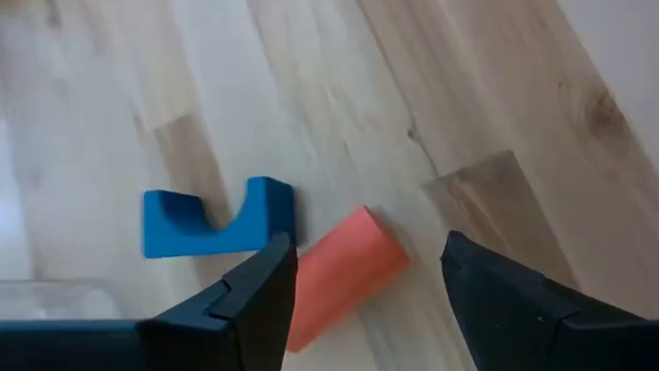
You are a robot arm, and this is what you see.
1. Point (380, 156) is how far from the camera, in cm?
16
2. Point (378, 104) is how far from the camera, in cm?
16
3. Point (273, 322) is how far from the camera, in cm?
8
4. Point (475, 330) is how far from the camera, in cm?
8
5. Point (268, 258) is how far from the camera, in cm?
9
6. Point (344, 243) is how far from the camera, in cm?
13
